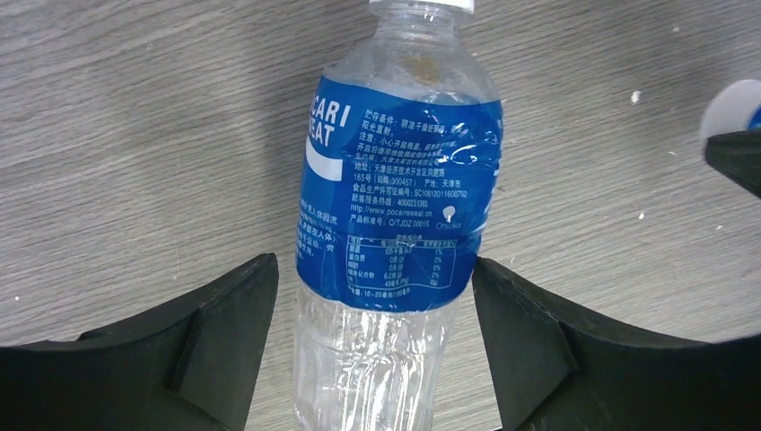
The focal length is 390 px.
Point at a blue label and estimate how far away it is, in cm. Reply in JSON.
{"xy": [403, 157], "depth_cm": 10.7}
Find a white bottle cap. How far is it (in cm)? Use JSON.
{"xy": [733, 107], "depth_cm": 14.8}
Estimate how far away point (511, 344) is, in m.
0.106
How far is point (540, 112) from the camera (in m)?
0.168
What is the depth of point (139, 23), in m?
0.136
